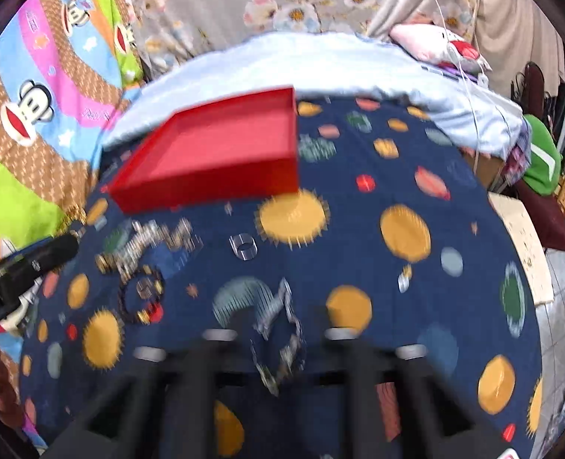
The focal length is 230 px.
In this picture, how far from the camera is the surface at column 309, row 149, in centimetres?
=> 28.9 cm
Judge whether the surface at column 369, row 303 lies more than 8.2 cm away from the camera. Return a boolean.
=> True
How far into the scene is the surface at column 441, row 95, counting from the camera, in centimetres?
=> 35.0 cm
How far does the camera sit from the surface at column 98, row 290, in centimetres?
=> 19.9 cm
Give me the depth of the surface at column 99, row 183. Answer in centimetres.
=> 37.1 cm
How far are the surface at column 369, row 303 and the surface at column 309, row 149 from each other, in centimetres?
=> 20.8 cm
